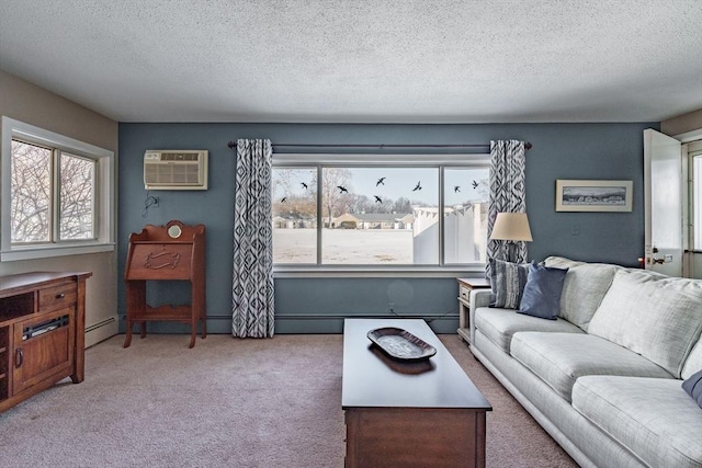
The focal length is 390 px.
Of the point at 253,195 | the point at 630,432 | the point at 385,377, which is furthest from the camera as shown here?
the point at 253,195

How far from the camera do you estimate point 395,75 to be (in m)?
3.02

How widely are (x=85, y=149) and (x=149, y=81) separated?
1.23 metres

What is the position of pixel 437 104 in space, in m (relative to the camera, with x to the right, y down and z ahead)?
(0.82, -1.23, 3.73)

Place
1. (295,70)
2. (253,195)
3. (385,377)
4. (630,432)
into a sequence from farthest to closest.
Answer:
(253,195)
(295,70)
(385,377)
(630,432)

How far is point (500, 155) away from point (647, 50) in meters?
1.71

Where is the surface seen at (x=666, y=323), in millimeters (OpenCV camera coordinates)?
(1696, 484, 2113)

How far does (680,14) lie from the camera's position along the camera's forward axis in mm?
2170

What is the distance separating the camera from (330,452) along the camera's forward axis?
2084 millimetres

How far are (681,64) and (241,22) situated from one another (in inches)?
120

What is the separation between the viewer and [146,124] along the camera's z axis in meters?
4.36

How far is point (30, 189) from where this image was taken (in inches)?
133

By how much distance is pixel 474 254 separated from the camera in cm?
450

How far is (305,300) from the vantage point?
4.39m

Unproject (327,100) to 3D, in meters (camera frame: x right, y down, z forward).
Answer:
(-0.22, -1.23, 3.62)

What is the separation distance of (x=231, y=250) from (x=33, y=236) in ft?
5.66

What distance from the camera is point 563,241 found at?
4.38m

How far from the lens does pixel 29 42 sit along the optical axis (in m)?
2.51

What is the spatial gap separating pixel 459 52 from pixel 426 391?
2144 mm

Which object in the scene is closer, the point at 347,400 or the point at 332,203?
the point at 347,400

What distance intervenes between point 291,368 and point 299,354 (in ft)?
1.18

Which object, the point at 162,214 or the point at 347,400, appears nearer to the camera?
the point at 347,400

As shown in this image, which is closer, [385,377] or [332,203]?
[385,377]
